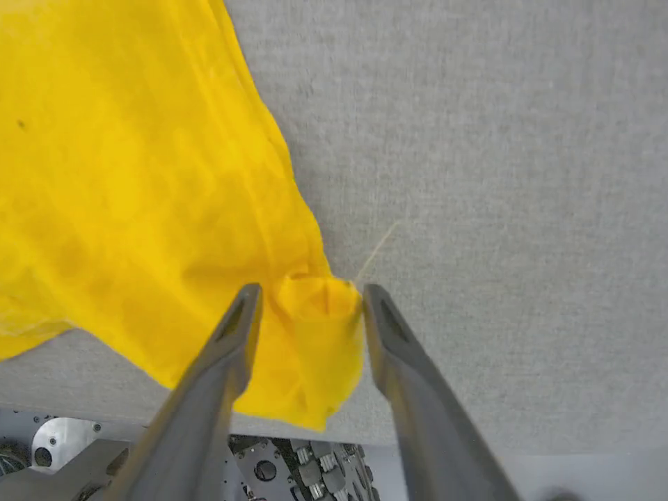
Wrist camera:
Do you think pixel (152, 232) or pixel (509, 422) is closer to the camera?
pixel (152, 232)

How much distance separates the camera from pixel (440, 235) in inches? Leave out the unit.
5.8

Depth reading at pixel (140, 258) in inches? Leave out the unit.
5.3

